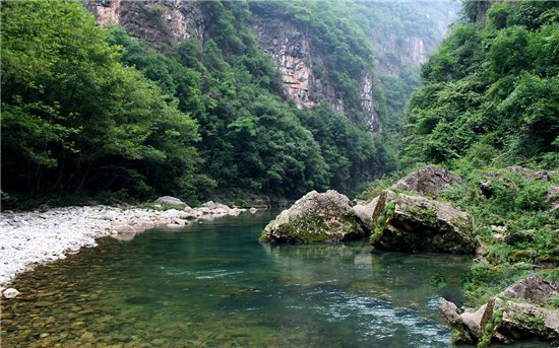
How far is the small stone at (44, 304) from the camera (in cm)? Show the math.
Edge pixels: (34, 304), (52, 304)
Physical size ≈ 27.0 cm
Size in pixels = 52 - 34 = 18 px
Focal length ≈ 430 px
Distance from the camera = focal length · physical size / size in pixels = 430 · 27.0 / 18 = 645.0 cm
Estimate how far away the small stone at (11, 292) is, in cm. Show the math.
Edge pixels: (1, 293), (20, 293)
Physical size ≈ 28.7 cm
Size in pixels = 20 - 1 = 19 px
Distance from the camera = focal length · physical size / size in pixels = 430 · 28.7 / 19 = 649.5 cm
